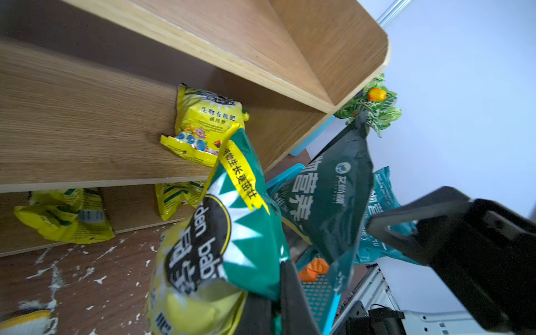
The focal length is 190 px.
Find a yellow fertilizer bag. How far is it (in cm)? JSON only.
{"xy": [207, 113], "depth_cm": 24.6}
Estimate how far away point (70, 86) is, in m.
0.194
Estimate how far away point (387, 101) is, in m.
0.555
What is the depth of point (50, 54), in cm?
19.6
